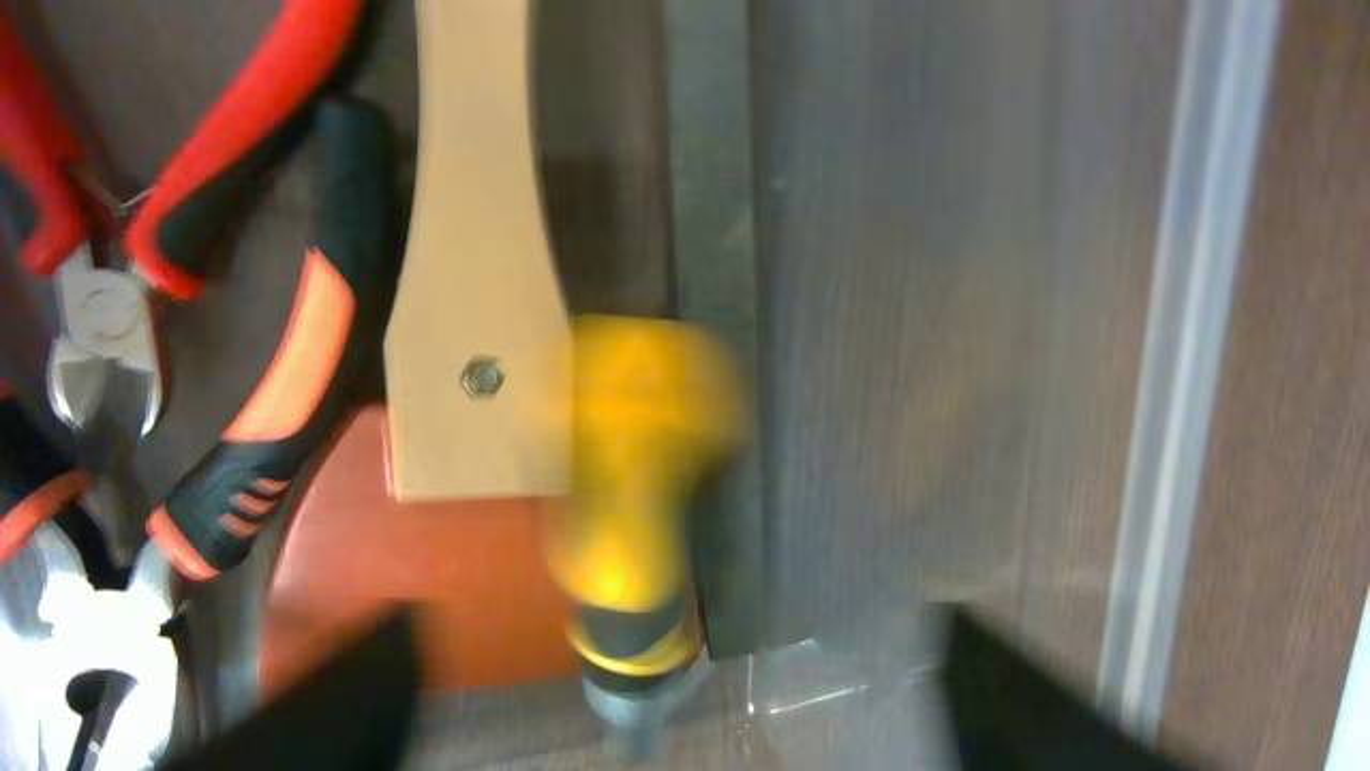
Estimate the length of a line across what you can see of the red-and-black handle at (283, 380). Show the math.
Real span ~ 9.0 cm
Opposite edges: (201, 580), (388, 126)
Apparent span = sqrt((388 - 201)**2 + (580 - 126)**2) = 491 px
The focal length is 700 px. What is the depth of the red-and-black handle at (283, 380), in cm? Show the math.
Distance = focal length * real span / apparent span = 700 * 9.0 / 491 = 12.8 cm
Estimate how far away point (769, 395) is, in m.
0.167
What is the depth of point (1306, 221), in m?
0.197
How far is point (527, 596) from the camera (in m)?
0.144
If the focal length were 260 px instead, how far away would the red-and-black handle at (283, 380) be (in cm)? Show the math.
Distance = focal length * real span / apparent span = 260 * 9.0 / 491 = 4.8 cm
